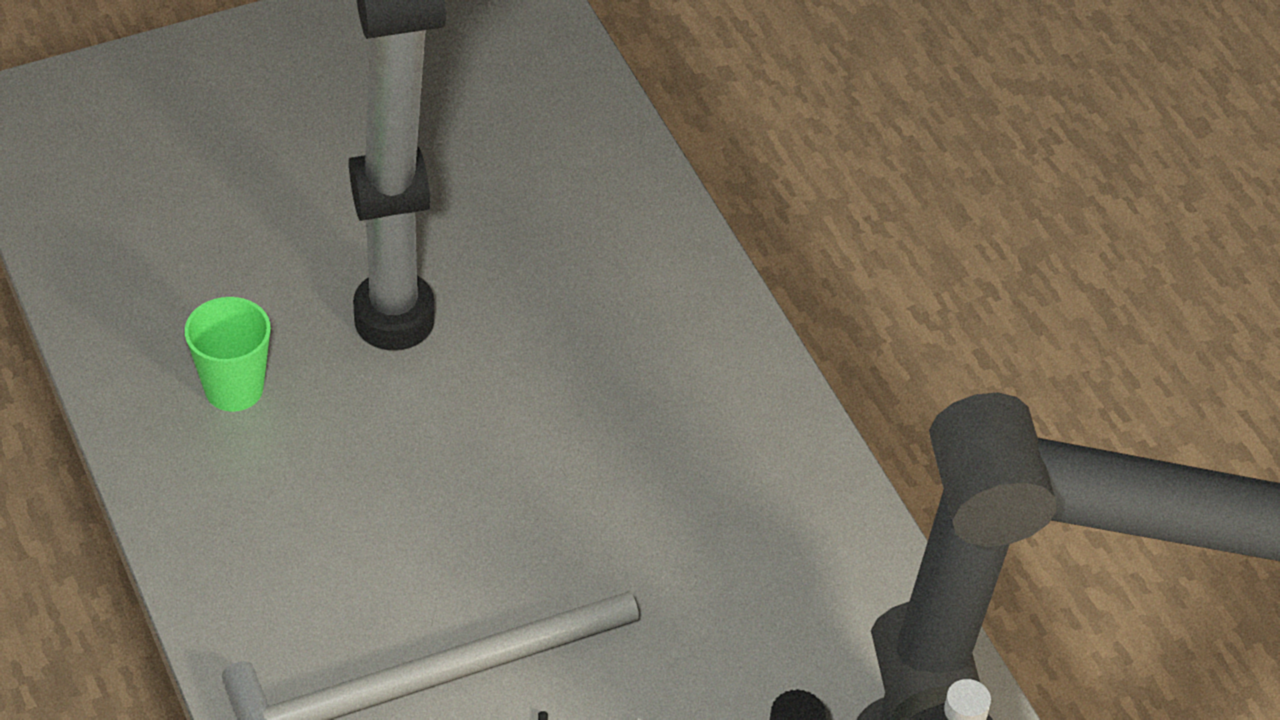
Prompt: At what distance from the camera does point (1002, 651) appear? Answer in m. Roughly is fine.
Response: 3.1 metres.

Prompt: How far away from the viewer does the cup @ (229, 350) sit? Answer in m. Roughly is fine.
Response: 2.5 metres.

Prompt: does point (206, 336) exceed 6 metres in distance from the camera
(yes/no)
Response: No.

